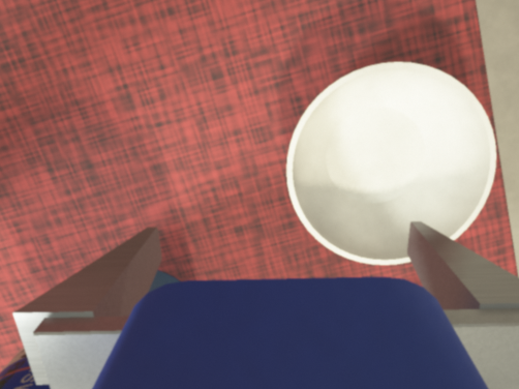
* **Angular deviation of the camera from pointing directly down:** 18°
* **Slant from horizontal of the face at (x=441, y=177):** 43°
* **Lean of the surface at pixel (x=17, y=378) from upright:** 0°
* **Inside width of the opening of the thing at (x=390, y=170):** 13.3 cm
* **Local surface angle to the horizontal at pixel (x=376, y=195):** 0°
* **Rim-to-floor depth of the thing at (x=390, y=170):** 4.3 cm
